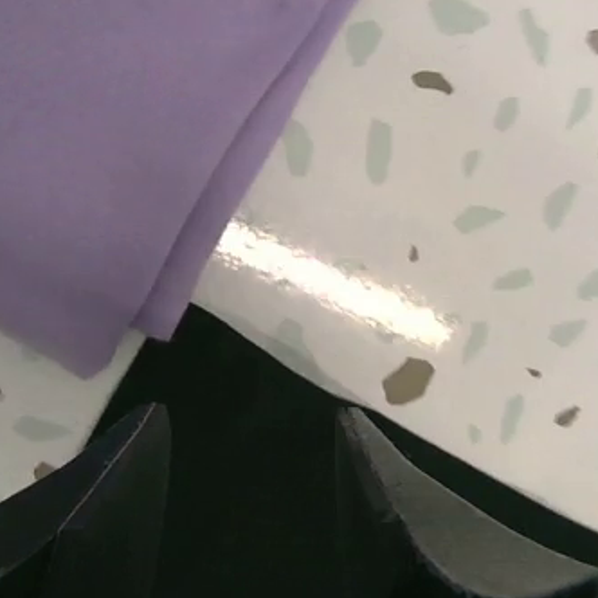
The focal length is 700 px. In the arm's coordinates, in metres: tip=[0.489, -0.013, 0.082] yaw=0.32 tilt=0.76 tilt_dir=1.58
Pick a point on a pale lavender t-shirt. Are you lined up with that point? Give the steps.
Pale lavender t-shirt: at (18, 78)
Where the gripper would land if lowered straight down: (197, 361)
Error right in the image ≈ -0.046 m
Error up in the image ≈ 0.076 m
Image right, in the arm's axes = (cos(yaw), sin(yaw)) = (cos(0.32), sin(0.32)) = (0.949, 0.315)
Image up, in the arm's axes = (-sin(yaw), cos(yaw)) = (-0.315, 0.949)
Move = error right × image right + error up × image up = -0.046 × (0.949, 0.315) + 0.076 × (-0.315, 0.949) = (-0.068, 0.058) m
Goal = tip + move = (0.489, -0.013) + (-0.068, 0.058) = (0.421, 0.045) m
Length of the move = √((-0.068)² + 0.058²) = 0.089 m
Lined up (within 0.02 m)? 0.089 ≥ 0.02, so no
